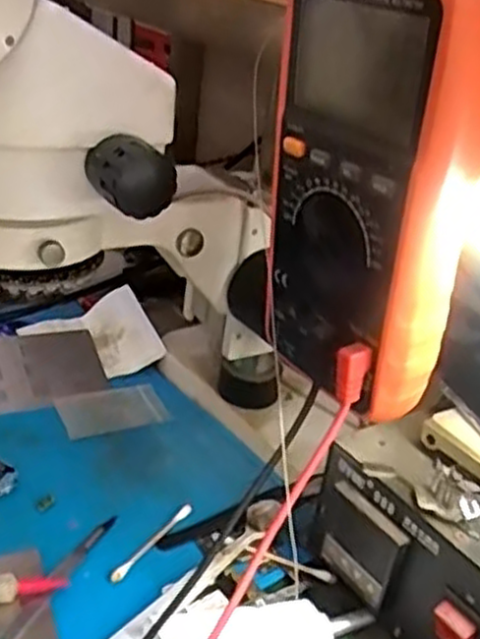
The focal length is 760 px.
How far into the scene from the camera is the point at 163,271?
70.0cm

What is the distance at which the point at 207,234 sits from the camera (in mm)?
424

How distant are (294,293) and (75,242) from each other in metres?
0.111

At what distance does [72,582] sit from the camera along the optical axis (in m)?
0.391

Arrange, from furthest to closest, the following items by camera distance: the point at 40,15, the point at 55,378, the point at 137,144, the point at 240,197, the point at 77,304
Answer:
the point at 77,304 → the point at 55,378 → the point at 240,197 → the point at 137,144 → the point at 40,15

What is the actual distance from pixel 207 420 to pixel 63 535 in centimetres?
14.7

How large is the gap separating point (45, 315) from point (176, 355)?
118 mm

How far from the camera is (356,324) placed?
31.2 centimetres

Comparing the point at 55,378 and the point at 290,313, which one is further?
the point at 55,378

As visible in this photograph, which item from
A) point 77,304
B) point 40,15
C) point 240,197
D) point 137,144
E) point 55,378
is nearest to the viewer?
point 40,15

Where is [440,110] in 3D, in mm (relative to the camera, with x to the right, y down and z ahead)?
(66, -69, 252)

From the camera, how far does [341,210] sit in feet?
0.997

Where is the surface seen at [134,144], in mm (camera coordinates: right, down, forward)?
(-47, -77, 332)

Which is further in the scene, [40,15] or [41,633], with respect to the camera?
[41,633]

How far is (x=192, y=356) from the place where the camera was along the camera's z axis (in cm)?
58.0

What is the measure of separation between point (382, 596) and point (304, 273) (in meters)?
0.167

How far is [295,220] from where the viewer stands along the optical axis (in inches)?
12.98

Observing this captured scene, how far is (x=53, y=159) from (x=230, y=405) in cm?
25.8

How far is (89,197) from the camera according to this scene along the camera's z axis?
1.145ft

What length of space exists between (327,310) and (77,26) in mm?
157

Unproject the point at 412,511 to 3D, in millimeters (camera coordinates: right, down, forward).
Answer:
(80, 89, 354)

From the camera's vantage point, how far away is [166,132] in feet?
1.156
